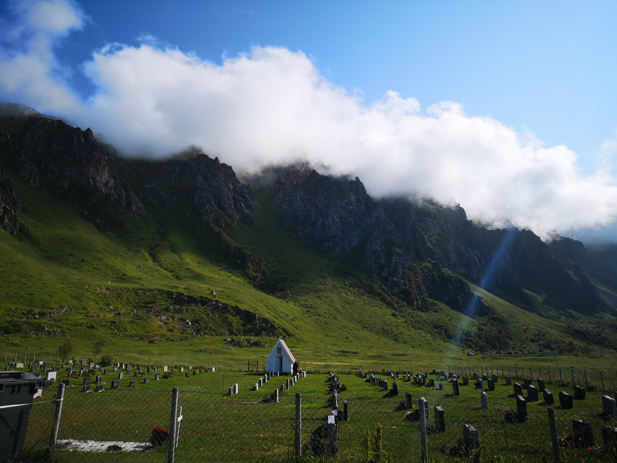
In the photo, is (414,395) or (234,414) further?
(414,395)

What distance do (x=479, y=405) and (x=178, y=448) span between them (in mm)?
18650

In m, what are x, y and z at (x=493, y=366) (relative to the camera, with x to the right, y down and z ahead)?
(38.50, 28.02, 69.94)

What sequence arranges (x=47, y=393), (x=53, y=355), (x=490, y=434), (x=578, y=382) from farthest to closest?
(x=53, y=355) > (x=578, y=382) > (x=47, y=393) > (x=490, y=434)

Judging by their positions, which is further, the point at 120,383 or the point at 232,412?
the point at 120,383

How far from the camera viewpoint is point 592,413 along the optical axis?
17156mm

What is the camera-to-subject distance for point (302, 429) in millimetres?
15781

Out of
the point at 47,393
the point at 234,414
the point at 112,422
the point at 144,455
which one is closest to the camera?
the point at 144,455

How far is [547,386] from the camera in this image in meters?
32.6

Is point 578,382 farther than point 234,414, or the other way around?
point 578,382

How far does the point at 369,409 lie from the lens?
21688 mm

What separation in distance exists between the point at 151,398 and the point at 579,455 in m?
26.9

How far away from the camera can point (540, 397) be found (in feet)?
83.3

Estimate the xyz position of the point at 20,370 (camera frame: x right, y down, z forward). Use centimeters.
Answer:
(-3429, 1651, 4003)

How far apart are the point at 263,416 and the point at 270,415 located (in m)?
0.45

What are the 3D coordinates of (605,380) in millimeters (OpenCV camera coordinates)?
(27691, 13909, 31344)

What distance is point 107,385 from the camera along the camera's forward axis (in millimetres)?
32906

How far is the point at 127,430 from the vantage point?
15133 millimetres

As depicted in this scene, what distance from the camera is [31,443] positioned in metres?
11.5

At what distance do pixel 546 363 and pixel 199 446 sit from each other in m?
87.0

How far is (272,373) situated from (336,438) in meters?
46.8

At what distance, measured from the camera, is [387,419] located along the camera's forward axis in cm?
1766

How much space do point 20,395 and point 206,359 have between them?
235ft
